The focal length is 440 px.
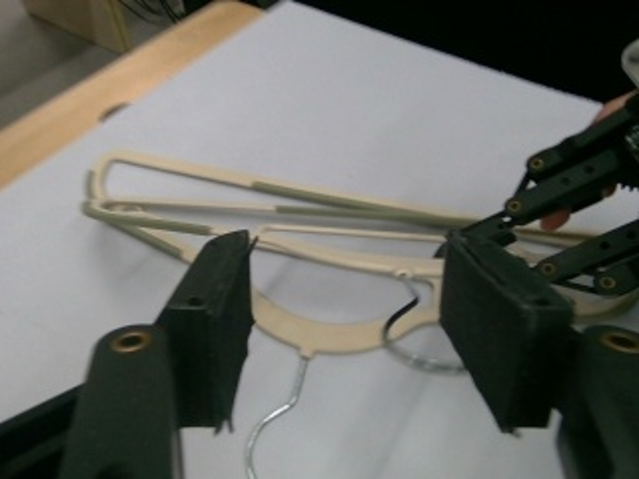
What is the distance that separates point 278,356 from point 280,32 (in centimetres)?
36.8

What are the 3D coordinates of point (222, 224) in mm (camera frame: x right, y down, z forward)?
(-71, -11, 316)

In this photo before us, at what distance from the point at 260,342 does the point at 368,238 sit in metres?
0.107

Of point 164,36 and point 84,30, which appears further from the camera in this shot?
point 84,30

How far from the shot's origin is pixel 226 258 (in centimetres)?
8.9

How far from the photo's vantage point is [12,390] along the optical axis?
241 mm

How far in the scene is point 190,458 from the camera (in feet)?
0.736

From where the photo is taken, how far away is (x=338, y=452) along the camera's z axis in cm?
23.0

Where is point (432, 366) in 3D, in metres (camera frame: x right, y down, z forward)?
(0.067, 0.075, 0.260)

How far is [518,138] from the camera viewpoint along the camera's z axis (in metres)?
0.381

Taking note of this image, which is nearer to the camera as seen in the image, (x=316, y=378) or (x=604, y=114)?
(x=604, y=114)

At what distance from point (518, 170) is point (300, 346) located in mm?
232

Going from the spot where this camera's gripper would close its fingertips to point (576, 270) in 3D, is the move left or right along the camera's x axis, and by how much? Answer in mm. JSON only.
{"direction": "right", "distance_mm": 104}

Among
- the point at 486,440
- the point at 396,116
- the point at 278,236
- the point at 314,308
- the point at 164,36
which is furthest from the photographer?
the point at 164,36

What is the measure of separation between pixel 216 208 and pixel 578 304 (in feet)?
0.836

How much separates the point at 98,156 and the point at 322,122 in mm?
193

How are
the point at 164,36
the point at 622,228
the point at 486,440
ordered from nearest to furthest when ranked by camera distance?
the point at 622,228 < the point at 486,440 < the point at 164,36

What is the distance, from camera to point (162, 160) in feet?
1.148

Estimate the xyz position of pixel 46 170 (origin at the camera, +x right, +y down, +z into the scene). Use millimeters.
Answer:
(-222, -56, 342)

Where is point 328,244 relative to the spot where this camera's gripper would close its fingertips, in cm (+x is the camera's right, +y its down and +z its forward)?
(0.1, -0.4, 19.5)

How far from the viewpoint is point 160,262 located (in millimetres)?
295

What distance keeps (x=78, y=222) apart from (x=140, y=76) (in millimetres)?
214

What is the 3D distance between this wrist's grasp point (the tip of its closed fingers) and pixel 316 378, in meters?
0.157

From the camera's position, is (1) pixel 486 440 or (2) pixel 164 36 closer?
(1) pixel 486 440

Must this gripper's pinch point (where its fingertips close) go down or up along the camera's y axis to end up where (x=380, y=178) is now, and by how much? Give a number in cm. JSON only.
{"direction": "up", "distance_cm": 5.6}

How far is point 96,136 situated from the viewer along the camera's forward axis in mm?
368

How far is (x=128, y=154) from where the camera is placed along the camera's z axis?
0.353 metres
